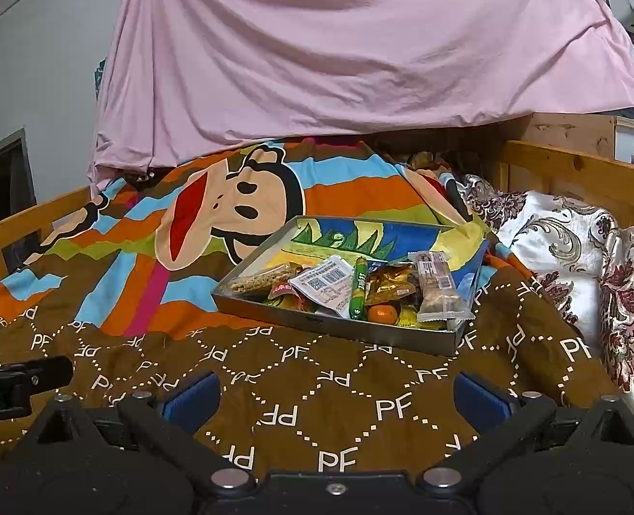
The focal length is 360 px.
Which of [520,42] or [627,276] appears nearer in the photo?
[627,276]

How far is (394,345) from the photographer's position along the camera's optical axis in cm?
36.9

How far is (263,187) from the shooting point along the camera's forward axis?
0.729 m

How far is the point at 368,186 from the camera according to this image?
0.680 m

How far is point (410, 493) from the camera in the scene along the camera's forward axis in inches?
1.91

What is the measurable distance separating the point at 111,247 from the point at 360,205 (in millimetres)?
481

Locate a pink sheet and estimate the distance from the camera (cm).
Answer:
[357, 50], 72.3 cm

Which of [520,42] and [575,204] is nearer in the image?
[575,204]

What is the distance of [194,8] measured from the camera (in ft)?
2.849

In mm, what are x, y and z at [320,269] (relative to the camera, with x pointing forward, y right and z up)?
(501, 5, -16)

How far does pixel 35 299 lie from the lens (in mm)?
449

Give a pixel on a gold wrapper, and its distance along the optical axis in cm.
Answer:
[389,284], 44.0 cm

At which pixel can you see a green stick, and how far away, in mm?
(358,286), 441 mm

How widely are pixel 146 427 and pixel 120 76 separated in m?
1.161

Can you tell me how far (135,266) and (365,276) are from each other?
0.395 metres

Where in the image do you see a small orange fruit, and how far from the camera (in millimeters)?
(381, 313), 393 millimeters

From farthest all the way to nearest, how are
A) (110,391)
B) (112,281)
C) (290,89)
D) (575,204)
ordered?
(290,89) > (112,281) > (575,204) > (110,391)

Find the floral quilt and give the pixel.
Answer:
[599, 262]

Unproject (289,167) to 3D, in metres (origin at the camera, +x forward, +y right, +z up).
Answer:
(0.757, -0.060, 0.193)

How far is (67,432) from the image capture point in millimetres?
69

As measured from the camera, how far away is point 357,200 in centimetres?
66.9

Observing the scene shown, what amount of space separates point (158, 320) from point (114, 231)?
0.317 m

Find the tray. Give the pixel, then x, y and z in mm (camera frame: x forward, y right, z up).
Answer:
(333,328), at (405, 18, -80)
